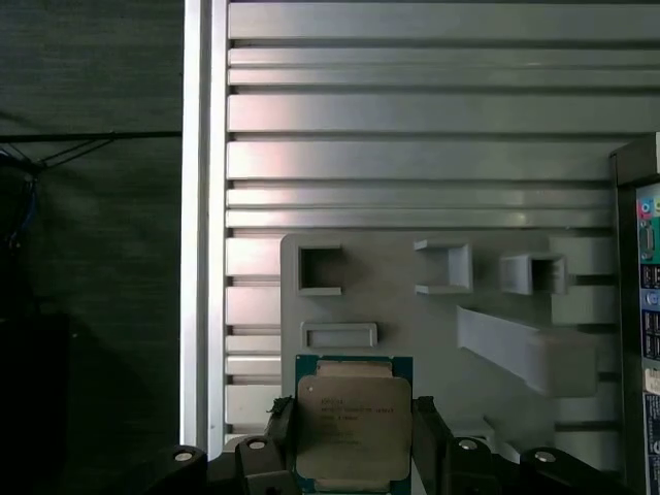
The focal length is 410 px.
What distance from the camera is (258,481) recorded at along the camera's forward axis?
0.300 feet

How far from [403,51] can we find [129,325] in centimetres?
109.6

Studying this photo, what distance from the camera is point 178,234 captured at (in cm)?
117.1

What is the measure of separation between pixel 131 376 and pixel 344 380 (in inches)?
46.60

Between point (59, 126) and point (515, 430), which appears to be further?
point (59, 126)

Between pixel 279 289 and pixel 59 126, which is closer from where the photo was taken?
pixel 279 289

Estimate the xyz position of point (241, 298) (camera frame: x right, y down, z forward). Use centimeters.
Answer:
(-7.0, 3.8, 33.3)

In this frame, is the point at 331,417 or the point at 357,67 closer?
the point at 331,417

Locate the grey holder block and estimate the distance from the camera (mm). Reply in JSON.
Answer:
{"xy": [413, 310], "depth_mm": 326}

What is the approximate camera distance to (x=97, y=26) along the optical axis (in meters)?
1.218

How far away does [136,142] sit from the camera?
3.907ft

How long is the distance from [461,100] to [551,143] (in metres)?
0.083

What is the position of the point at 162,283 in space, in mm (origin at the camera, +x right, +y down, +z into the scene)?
(-472, 89, 1163)

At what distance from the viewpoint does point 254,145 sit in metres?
0.338

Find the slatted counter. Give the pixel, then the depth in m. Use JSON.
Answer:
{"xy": [413, 135], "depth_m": 0.341}

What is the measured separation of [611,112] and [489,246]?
15.5cm

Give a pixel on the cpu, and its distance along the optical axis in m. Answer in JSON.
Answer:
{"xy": [351, 414], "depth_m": 0.150}

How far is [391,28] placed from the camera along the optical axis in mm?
342

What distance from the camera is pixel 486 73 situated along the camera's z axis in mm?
341

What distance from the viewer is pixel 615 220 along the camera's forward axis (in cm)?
32.4
